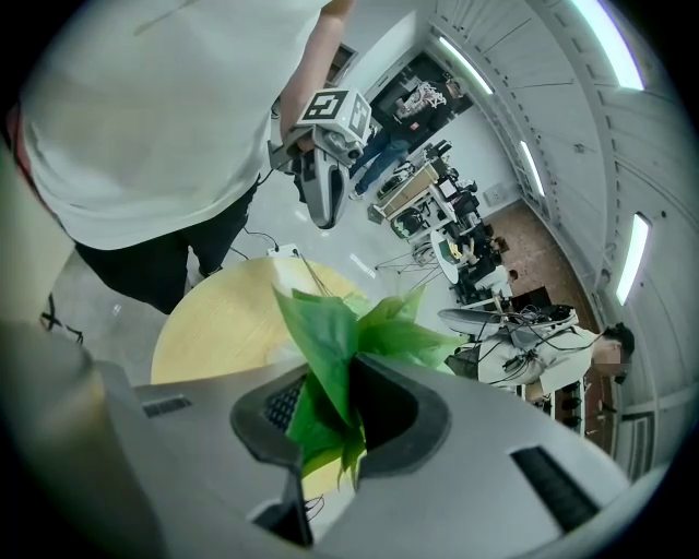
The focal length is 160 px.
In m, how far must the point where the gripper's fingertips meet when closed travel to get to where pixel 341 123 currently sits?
0.233

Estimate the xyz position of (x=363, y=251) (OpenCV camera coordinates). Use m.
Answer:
(0.161, -0.225, 1.761)

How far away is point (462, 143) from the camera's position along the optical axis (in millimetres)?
3160

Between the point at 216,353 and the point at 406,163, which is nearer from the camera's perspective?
the point at 216,353

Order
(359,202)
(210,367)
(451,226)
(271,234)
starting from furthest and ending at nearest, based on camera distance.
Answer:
(451,226), (359,202), (271,234), (210,367)

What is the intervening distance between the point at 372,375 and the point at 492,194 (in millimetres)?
6156

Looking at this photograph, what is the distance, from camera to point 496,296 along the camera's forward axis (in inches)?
97.21

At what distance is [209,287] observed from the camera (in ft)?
0.889

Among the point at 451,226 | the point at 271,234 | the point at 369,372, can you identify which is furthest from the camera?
the point at 451,226

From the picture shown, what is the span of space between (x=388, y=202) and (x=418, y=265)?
1.069 metres

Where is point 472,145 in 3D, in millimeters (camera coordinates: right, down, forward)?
(3290, -3363, 3083)

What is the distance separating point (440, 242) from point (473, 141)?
4.378 metres

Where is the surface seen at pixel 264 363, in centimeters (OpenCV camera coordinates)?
(-16.8, 18.2, 28.6)

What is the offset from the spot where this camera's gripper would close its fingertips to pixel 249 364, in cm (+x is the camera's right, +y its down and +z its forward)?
(-18.5, 12.6, 16.2)

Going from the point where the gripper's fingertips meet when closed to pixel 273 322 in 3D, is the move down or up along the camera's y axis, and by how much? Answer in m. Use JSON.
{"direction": "down", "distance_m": 0.055}

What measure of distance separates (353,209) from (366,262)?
0.692 metres

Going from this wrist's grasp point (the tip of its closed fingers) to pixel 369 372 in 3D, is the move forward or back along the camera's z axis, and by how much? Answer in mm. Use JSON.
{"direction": "back", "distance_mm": 26}

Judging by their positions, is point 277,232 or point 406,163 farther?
point 406,163

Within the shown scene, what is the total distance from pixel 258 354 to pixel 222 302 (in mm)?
125

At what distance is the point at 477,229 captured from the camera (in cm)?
294.5

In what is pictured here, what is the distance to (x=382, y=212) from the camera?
203.6 centimetres

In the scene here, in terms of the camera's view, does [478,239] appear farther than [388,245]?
Yes

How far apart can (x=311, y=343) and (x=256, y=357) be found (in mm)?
290

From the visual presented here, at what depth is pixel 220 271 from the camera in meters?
0.293

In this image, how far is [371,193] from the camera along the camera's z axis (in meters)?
2.311

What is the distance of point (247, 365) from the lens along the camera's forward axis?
0.871ft

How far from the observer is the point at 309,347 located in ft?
0.263
